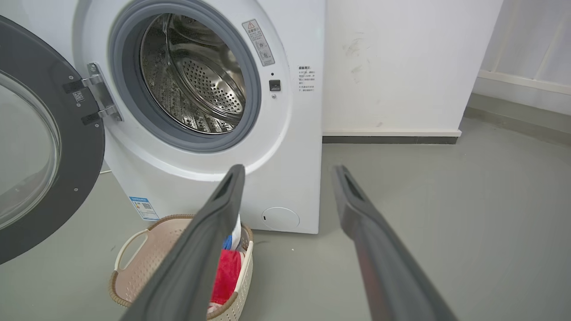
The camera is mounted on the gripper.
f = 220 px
Input: please estimate depth for the door at pixel <40, 142>
Measure in mm. Answer in JSON.
Output: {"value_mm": 412}
Input: Is the distance from the camera to point <110, 306> greater than the distance to point <359, 195>? Answer in JSON.
Output: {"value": true}
Input: What's the camera's distance to point <392, 137>, in mm? Answer in JSON.
Output: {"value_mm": 1089}
